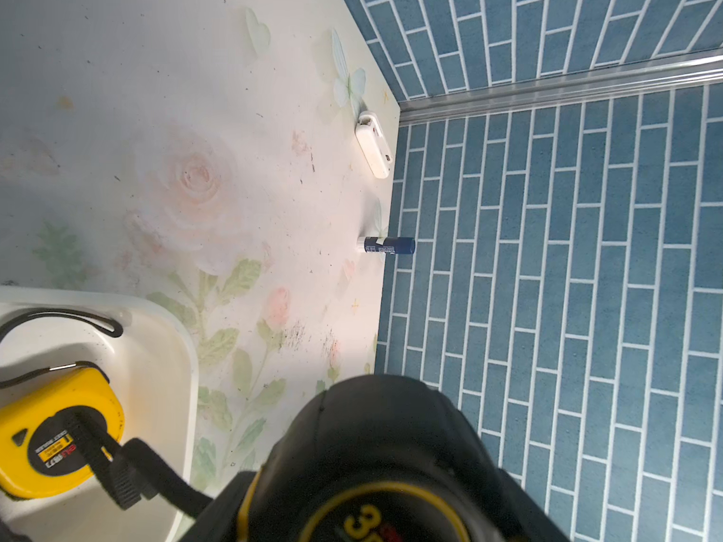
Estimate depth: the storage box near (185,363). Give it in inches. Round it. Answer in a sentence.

From where the picture was taken, the storage box near (185,363) is about 8 inches away.

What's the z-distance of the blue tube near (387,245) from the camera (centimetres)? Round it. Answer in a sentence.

The distance between the lens and the blue tube near (387,245) is 54 centimetres.

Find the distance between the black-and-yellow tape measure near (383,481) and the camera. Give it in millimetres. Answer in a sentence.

The camera sees the black-and-yellow tape measure near (383,481) at a depth of 62 millimetres.

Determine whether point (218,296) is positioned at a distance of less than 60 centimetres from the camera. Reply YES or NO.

YES.

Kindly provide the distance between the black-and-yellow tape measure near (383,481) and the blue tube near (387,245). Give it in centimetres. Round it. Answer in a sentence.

In the real scene, the black-and-yellow tape measure near (383,481) and the blue tube near (387,245) are separated by 48 centimetres, point to point.

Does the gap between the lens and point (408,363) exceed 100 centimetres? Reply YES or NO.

NO.

